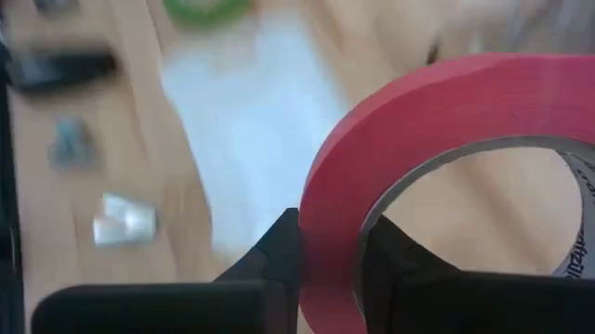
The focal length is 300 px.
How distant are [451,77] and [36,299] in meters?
0.392

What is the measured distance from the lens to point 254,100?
35.5cm

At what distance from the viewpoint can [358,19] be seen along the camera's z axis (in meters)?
0.397

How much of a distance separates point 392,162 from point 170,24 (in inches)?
17.17

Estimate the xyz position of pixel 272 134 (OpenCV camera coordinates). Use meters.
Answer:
(-0.024, -0.039, 0.339)

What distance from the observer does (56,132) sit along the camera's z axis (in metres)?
0.361

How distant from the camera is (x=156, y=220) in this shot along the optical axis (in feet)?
1.027

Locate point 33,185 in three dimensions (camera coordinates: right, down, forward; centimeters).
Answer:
(-29.4, 1.8, 33.7)

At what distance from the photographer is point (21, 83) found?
1.221 feet

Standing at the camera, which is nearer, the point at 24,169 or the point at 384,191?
the point at 384,191

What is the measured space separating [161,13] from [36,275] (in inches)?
13.99

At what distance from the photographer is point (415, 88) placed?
7.1cm

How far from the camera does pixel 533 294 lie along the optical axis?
0.036m

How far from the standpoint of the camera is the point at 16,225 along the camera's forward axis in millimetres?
320

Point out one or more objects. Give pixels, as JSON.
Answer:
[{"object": "tape ring", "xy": [331, 231]}]

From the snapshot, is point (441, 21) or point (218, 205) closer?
point (218, 205)

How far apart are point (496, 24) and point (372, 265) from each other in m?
0.389

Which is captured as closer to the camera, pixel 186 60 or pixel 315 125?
pixel 315 125
